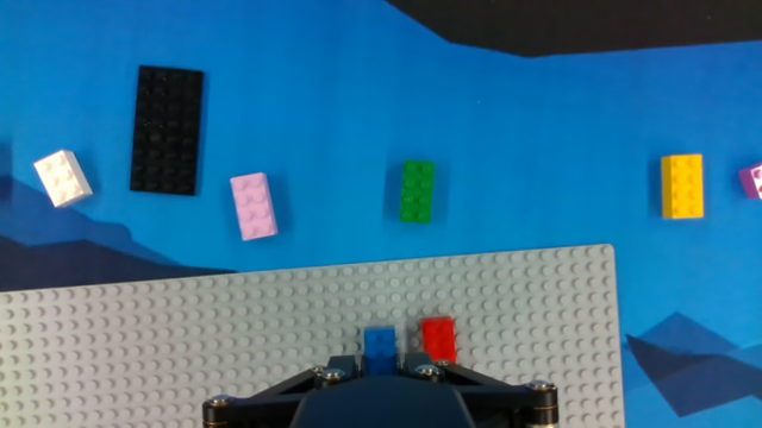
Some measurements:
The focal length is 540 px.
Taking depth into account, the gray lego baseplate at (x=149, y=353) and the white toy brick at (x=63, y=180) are 9.7 centimeters apart.
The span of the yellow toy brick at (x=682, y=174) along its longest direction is 3.2 centimeters.
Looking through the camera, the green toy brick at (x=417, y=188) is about 27.2 centimeters away.
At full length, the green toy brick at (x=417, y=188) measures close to 3.1 centimeters.
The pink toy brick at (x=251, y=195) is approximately 1.7 centimeters in width.
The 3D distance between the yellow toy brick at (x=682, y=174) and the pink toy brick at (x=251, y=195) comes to 21.8 centimeters.
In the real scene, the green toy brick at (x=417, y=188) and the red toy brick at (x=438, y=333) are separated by 7.4 centimeters, point to point.
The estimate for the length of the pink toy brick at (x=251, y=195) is 3.1 centimeters.
